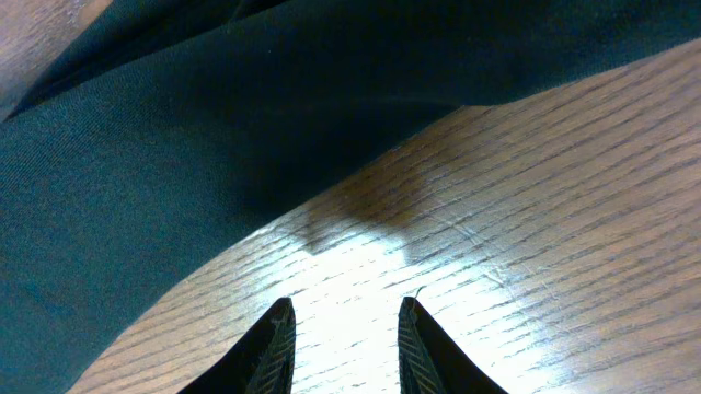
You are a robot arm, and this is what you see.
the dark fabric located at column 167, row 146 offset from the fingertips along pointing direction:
2.8 cm
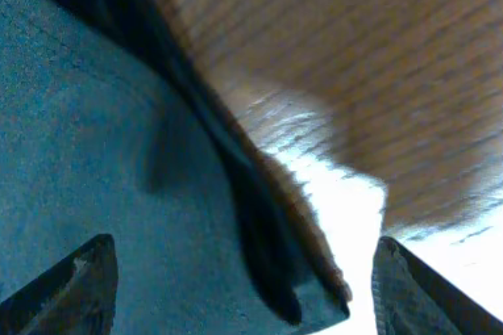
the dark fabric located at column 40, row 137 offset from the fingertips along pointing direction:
3.6 cm
